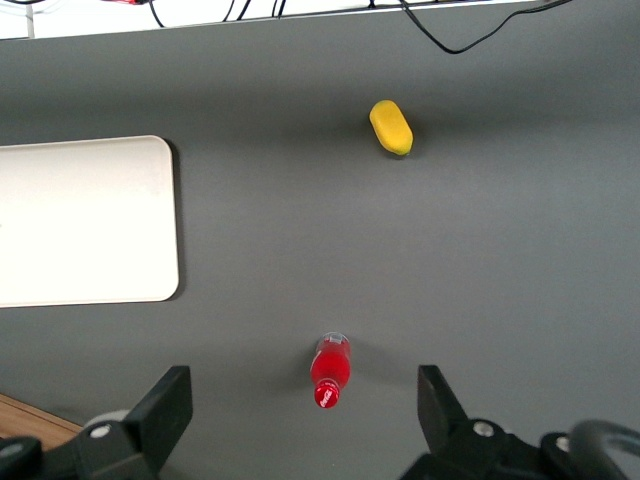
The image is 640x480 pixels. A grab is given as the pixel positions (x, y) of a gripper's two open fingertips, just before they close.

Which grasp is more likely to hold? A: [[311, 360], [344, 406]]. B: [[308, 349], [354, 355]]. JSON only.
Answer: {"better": "A", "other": "misses"}

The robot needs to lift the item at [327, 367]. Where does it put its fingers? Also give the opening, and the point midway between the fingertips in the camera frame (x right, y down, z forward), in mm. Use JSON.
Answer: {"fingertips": [[305, 376], [351, 381]], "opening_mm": 55, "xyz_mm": [5, 165, 458]}

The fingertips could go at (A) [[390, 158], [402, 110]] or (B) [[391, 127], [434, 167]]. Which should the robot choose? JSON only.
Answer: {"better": "A", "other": "finger_hits_object"}

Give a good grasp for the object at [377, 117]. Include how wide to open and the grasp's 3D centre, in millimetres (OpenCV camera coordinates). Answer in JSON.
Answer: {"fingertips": [[362, 122], [417, 139]], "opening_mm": 87, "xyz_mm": [100, -168, 590]}

